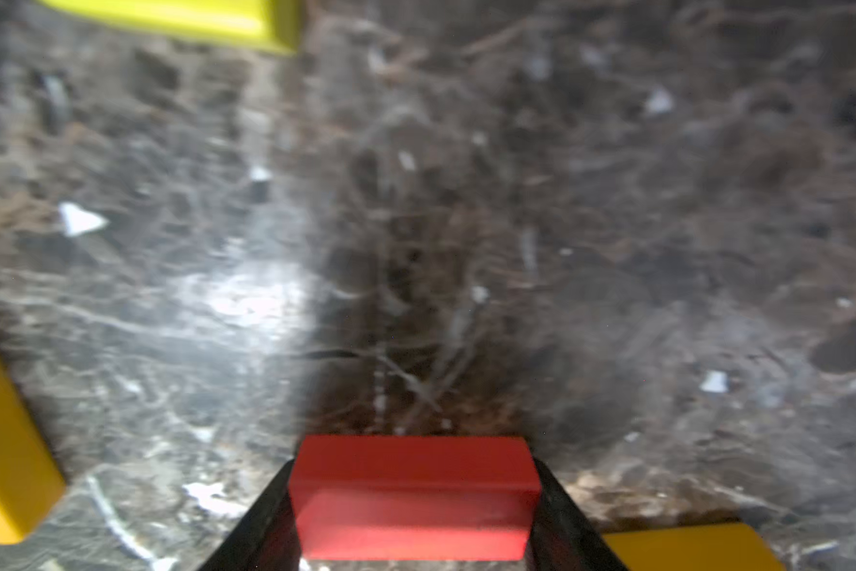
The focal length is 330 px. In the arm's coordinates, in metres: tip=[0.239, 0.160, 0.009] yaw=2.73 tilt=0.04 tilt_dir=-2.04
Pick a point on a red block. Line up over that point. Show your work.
Red block: pixel (389, 497)
Going straight down, the gripper lands at: (411, 472)
Error right in the image ≈ -0.005 m
Error up in the image ≈ 0.010 m (measured parallel to the ground, though from here the point appears below the landing spot)
Image right, in the arm's axes = (cos(yaw), sin(yaw)) = (cos(2.73), sin(2.73)) = (-0.916, 0.400)
Image up, in the arm's axes = (-sin(yaw), cos(yaw)) = (-0.400, -0.916)
Move = error right × image right + error up × image up = -0.005 × (-0.916, 0.400) + 0.010 × (-0.400, -0.916) = (0.001, -0.011) m
Goal = tip + move = (0.239, 0.160) + (0.001, -0.011) = (0.240, 0.149) m
Length of the move = √(0.001² + (-0.011)²) = 0.011 m
Lined up to begin with (within 0.02 m)? 0.011 < 0.02, so yes
